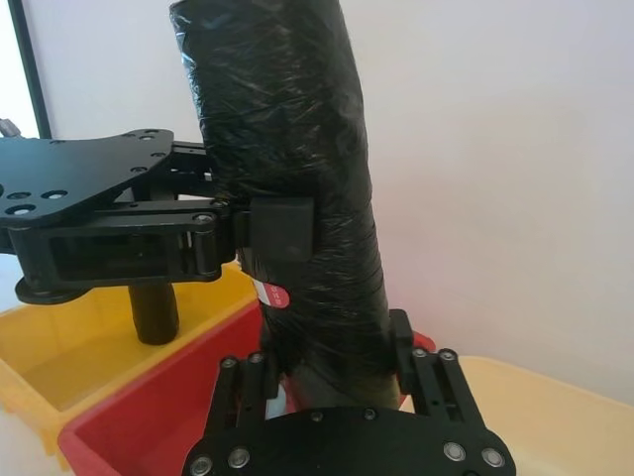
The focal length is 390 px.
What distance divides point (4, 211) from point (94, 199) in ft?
0.068

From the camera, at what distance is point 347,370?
5.81 inches

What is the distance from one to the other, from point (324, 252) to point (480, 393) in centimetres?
27.2

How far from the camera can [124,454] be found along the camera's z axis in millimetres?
292

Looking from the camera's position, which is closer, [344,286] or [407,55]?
[344,286]

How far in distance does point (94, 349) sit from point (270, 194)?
1.322 ft

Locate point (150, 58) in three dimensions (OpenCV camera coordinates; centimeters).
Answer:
(-24.4, -26.2, 56.7)

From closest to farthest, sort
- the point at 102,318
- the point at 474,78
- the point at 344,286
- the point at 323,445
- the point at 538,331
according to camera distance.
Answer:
1. the point at 323,445
2. the point at 344,286
3. the point at 474,78
4. the point at 538,331
5. the point at 102,318

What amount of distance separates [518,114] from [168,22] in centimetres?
46.4

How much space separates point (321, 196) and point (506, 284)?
0.326 meters

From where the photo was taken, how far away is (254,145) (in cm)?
11.6

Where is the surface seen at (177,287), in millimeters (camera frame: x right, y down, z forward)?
(-190, 68, 532)

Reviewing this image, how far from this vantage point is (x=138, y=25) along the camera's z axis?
560mm

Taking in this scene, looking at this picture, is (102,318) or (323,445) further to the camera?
(102,318)

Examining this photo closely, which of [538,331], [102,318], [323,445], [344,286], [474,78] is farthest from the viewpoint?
[102,318]

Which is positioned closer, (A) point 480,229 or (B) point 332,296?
(B) point 332,296

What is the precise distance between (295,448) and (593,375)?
382mm

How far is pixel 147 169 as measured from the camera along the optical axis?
0.430ft

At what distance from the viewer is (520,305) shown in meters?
0.383

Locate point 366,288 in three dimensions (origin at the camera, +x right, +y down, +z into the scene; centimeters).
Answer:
(1.7, 1.8, 13.9)

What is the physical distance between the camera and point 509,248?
0.372 m

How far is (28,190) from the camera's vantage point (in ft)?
0.362

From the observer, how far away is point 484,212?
1.230 feet
